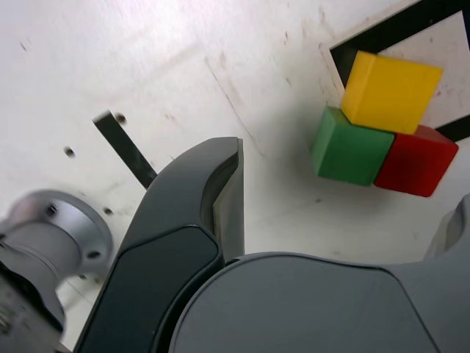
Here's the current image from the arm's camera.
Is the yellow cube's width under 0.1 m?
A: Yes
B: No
A: Yes
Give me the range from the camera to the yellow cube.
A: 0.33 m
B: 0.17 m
B: 0.17 m
